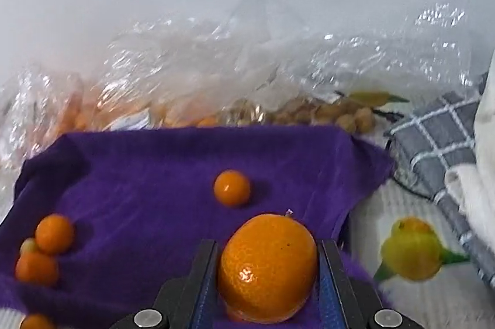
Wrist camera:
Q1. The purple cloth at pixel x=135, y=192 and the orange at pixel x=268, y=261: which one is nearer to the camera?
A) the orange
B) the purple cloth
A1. A

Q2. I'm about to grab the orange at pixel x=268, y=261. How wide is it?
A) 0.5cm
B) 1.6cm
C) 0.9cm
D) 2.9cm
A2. D

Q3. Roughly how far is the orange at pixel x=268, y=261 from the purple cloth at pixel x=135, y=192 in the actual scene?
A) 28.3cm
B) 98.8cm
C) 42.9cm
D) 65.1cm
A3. A

